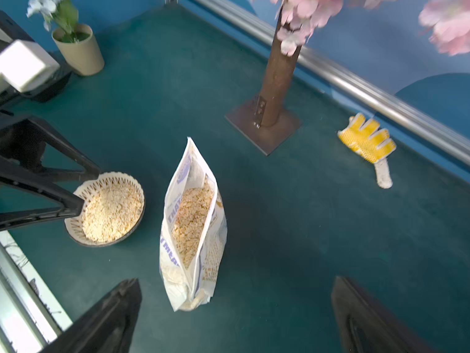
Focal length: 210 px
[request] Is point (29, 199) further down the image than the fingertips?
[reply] no
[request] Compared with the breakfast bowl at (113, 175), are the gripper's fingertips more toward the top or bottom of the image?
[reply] bottom
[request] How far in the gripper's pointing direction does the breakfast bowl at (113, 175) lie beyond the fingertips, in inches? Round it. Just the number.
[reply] 10
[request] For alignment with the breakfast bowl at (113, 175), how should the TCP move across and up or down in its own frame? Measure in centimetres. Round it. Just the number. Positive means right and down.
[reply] (-21, 7)
